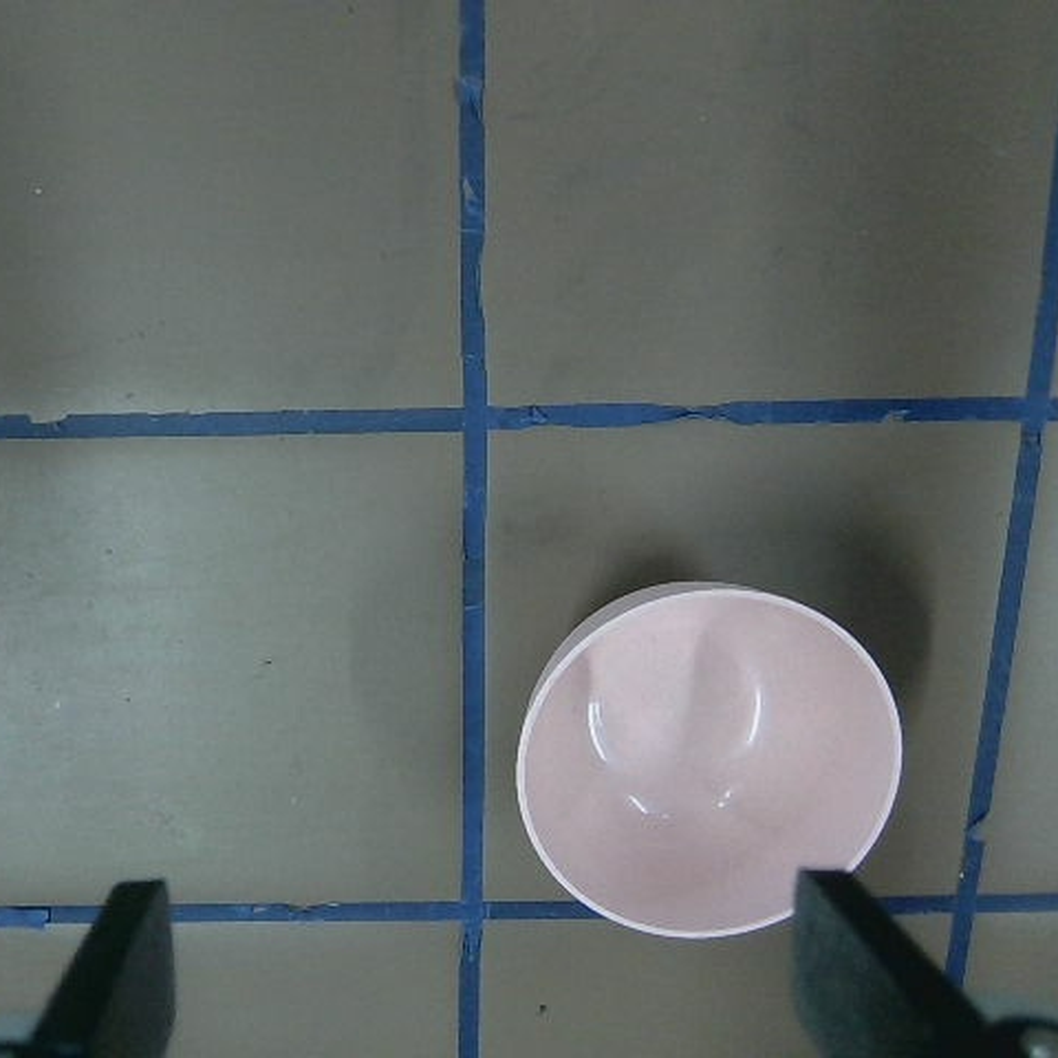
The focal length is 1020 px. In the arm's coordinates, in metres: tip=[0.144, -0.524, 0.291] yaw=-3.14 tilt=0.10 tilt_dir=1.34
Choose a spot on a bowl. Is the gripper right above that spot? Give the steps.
Bowl: at (708, 763)
Spot straight below the gripper: (442, 539)
Offset right in the picture ≈ 0.120 m
Offset up in the picture ≈ -0.106 m
Picture right, in the arm's axes = (cos(yaw), sin(yaw)) = (cos(-3.14), sin(-3.14)) = (-1.000, -0.002)
Picture up, in the arm's axes = (-sin(yaw), cos(yaw)) = (0.002, -1.000)
Move = offset right * picture right + offset up * picture up = 0.120 * (-1.000, -0.002) + (-0.106) * (0.002, -1.000) = (-0.120, 0.106) m
Target = tip + move = (0.144, -0.524) + (-0.120, 0.106) = (0.024, -0.418) m
Length of the move = sqrt((-0.120)^2 + 0.106^2) = 0.160 m
Lined up (within 0.02 m)? 0.160 >= 0.02, so no
